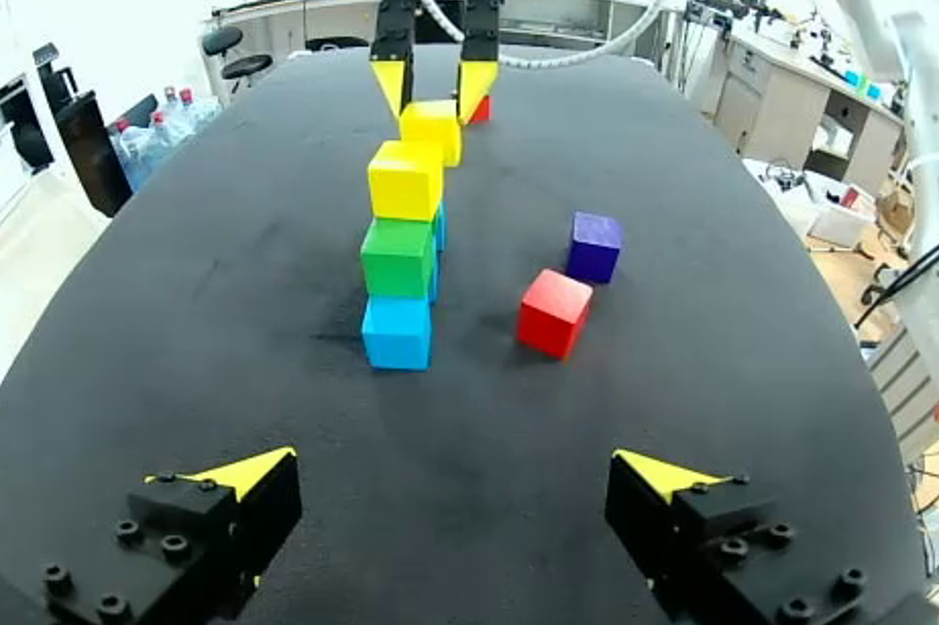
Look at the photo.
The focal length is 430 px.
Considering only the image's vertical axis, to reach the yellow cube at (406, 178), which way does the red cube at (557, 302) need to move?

up

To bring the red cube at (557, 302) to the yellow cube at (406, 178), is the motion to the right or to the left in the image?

left

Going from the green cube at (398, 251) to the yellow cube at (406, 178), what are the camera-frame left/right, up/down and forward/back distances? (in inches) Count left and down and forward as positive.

(-0.2, -1.3, -0.2)

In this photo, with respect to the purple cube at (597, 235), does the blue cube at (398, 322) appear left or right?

left

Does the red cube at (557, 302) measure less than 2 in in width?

Yes

